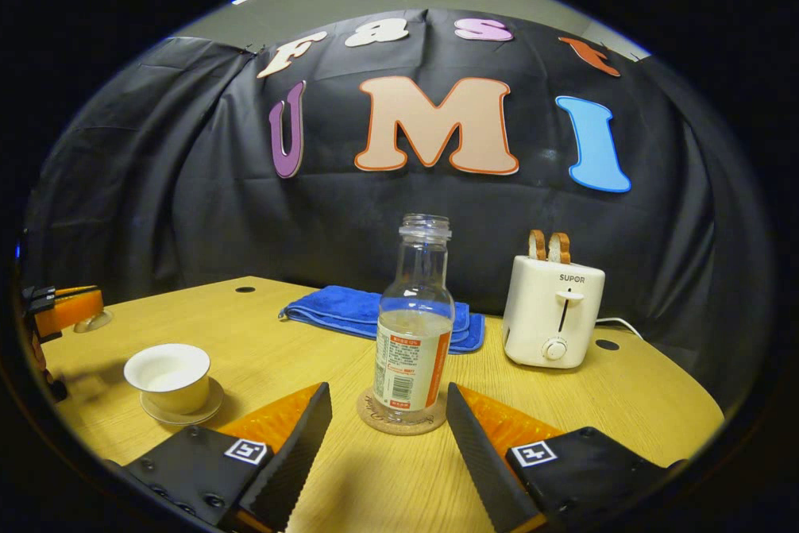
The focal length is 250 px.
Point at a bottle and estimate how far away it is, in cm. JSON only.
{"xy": [412, 336], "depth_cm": 17.1}
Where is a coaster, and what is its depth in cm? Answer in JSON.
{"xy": [371, 413], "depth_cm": 20.3}
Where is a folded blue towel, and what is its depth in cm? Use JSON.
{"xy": [357, 308], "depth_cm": 47.7}
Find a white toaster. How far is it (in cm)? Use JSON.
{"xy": [555, 308], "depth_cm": 27.6}
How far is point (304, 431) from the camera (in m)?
0.088
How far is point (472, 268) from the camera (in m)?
0.531
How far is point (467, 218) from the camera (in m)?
0.506
